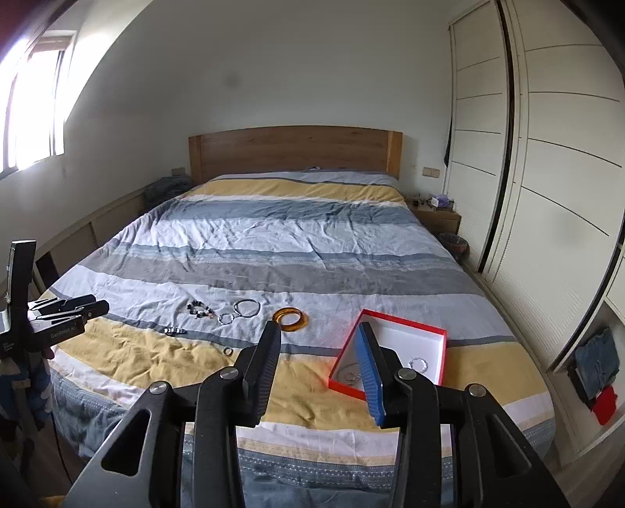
<question>Check whether the camera can see a red box.</question>
<answer>Yep.</answer>
